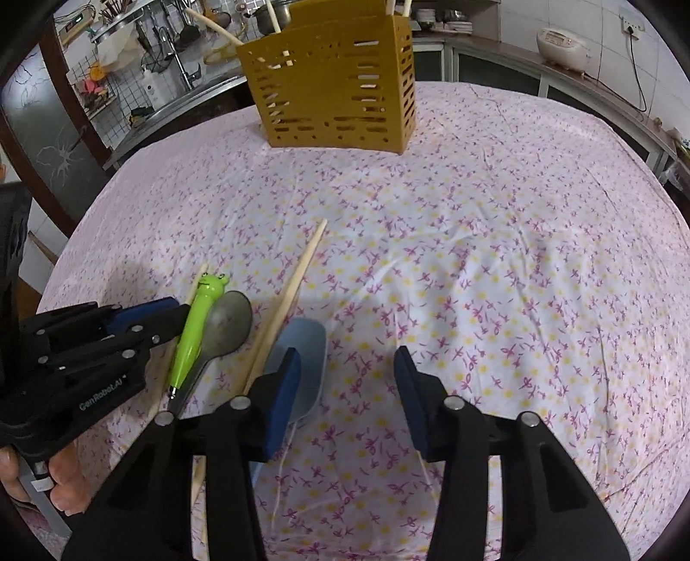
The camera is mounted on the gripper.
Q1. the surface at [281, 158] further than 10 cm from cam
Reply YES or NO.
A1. YES

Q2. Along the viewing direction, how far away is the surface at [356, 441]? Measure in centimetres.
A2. 10.8 cm, roughly.

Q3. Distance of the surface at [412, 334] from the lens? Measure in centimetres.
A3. I'd estimate 13.2 cm.

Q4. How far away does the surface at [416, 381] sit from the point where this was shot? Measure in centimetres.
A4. Close to 9.0 cm.

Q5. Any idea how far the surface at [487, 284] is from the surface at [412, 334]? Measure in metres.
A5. 0.054 m or so.

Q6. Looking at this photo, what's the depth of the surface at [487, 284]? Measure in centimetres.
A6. Somewhere near 13.7 cm.

